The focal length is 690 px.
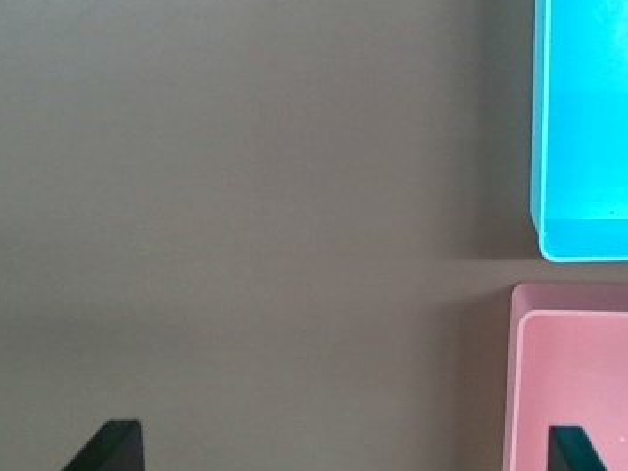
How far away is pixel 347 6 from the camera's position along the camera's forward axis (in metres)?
0.59

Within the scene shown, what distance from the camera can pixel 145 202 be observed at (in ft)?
2.15

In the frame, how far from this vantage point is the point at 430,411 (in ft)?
2.19

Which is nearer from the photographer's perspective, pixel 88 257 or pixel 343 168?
pixel 343 168

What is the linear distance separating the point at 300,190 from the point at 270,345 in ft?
0.51

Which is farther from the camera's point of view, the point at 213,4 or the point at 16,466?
the point at 16,466

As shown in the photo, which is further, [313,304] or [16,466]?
[16,466]

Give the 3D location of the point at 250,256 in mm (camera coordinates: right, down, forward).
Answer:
(-57, 18, 655)

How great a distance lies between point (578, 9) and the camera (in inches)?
22.06

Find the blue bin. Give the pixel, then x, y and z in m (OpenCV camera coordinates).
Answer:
(541, 47), at (0.179, -0.148, 0.518)

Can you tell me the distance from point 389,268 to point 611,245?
0.20m

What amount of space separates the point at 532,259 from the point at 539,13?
0.722 ft

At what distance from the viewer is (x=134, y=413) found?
0.71 meters

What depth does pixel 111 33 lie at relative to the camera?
62.1 cm

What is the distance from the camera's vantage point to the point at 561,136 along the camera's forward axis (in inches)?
23.21

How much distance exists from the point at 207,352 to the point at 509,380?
286 mm

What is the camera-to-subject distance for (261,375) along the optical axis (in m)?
0.68

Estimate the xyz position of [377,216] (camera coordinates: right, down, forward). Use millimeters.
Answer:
(59, -18, 628)
